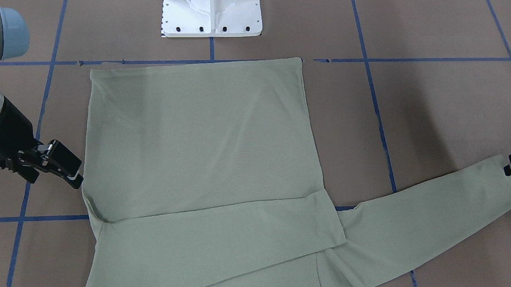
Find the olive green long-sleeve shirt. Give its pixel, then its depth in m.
(202, 196), 0.842 m
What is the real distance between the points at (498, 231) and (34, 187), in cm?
100.0
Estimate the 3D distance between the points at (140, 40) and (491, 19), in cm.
98.2
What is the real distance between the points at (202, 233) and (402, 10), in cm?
83.9
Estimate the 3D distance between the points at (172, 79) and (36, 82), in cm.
32.8
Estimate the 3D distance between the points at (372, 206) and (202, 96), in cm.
46.8
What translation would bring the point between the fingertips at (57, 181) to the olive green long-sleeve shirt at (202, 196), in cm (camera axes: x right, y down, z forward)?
22.0, 4.3, 19.4
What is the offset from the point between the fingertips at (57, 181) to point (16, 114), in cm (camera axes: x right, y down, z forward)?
0.1, -9.6, -12.0
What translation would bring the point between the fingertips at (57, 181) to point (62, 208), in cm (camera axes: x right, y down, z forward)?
-6.9, 6.6, 17.2
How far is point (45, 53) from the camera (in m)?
0.987
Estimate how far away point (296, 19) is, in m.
1.068
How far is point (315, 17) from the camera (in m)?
1.075
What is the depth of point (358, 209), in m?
0.836
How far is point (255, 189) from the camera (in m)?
0.852
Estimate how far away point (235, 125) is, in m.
0.919
